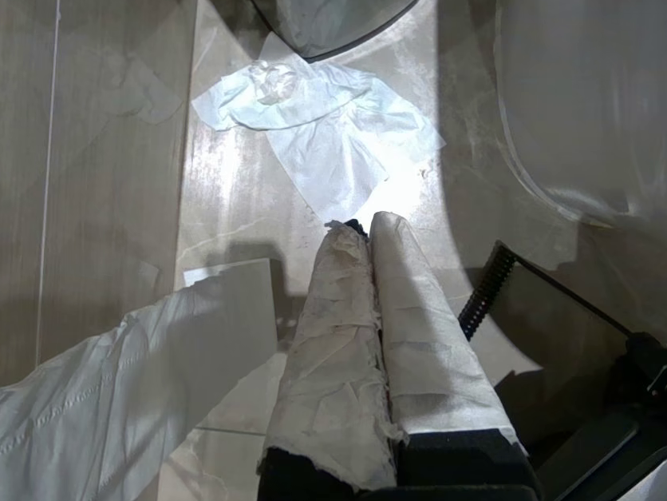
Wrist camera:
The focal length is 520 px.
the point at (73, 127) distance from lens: 33.5 cm
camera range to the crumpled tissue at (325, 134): 57.5 cm
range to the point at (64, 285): 34.6 cm
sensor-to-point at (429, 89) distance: 59.4 cm
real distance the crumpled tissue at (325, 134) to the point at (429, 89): 13.1 cm
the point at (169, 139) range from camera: 52.2 cm
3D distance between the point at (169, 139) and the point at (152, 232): 9.7 cm
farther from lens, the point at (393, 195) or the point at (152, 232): the point at (393, 195)
